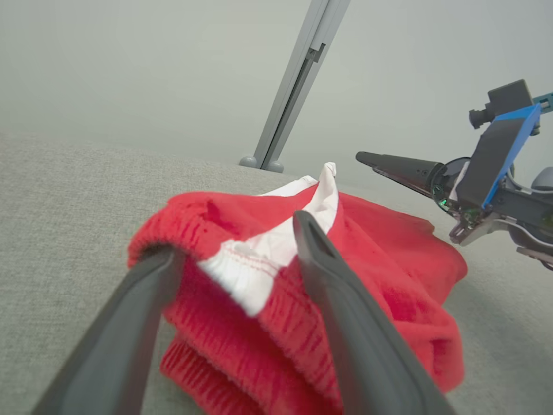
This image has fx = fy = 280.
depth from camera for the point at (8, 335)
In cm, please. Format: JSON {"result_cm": 11.1}
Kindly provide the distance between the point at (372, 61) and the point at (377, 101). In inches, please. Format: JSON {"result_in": 3.4}
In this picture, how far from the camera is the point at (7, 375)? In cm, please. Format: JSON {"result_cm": 10.2}
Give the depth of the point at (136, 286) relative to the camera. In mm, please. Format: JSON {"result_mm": 68}
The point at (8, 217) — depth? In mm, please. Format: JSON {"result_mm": 154}
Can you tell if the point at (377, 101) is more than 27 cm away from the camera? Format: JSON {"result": true}
